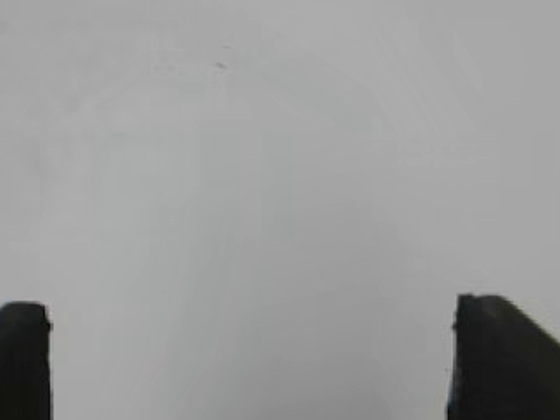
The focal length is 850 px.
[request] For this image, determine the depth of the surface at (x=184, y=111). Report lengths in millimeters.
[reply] It's roughly 430 millimeters from the lens.
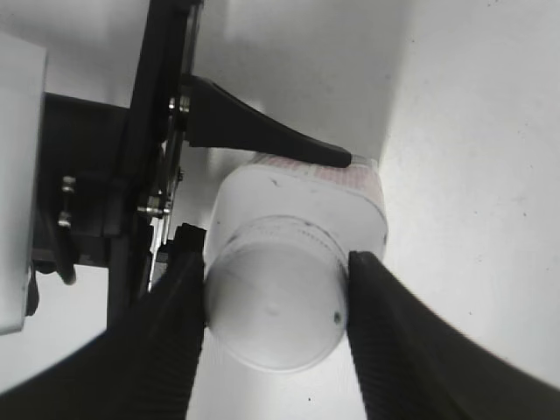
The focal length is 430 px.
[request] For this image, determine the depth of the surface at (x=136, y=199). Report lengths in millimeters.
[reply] It's roughly 144 millimeters from the lens.
